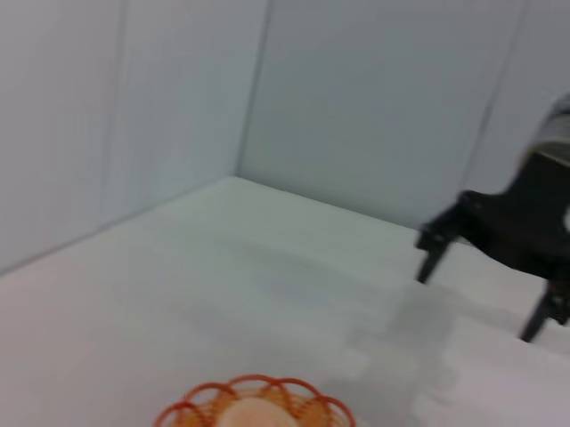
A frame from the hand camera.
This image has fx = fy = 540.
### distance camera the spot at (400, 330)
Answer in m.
0.593 m.

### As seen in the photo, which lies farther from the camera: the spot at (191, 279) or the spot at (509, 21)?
The spot at (509, 21).

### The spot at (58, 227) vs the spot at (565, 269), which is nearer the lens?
The spot at (565, 269).

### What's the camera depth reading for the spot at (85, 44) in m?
0.541 m.

